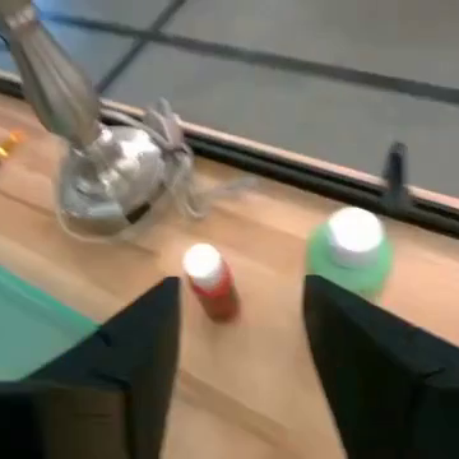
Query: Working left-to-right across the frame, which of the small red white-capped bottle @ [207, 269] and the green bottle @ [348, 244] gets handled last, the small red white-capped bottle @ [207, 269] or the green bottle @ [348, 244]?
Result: the green bottle
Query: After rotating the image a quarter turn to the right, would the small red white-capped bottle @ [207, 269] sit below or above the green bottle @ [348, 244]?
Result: above
